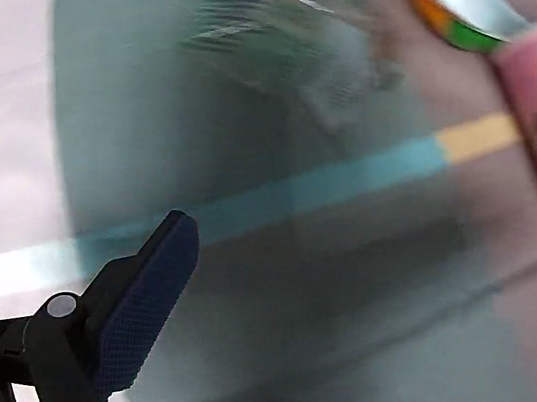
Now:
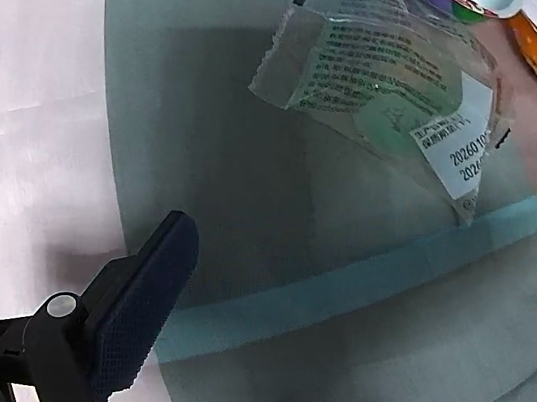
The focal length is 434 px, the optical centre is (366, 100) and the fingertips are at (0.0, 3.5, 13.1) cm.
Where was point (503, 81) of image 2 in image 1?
[398, 33]
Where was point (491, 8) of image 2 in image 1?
out of view
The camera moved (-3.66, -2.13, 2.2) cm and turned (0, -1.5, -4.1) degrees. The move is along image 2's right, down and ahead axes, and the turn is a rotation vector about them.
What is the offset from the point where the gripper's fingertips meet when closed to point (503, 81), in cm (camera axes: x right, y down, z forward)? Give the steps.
In image 1: (398, 33)
Lens distortion: small
With the camera's turn undone = (398, 33) rotated by (0, 1.5, 4.1) degrees = (414, 36)
Disparity in x = 414 - 503 = -89 px
Pixels from centre = 414 - 366 = 48 px
Depth = (focal length * move right - pixels from centre * move ahead) / disparity = (434 * (-3.66) - 48 * 2.2) / (-89) = (-1588.44 - 105.6) / (-89) = -1694.04 / (-89) = 19.0 cm
Right of the camera ~ 6.2 cm
Down from the camera ~ -0.9 cm
From the fingertips = (right, down, depth) - fingertips = (6.2, -0.9, 19.0) - (0.0, 3.5, 13.1) = (6.2, -4.4, 5.9) cm
Between the fingers? no
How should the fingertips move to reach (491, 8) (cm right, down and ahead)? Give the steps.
In image 1: out of view, so can't triangulate
Estimated depth ~ 17.8 cm
Right of the camera ~ 5.4 cm
Down from the camera ~ -3.9 cm
From the fingertips = (right, down, depth) - fingertips = (5.4, -3.9, 17.8) - (0.0, 3.5, 13.1) = (5.4, -7.4, 4.7) cm
Between the fingers? no
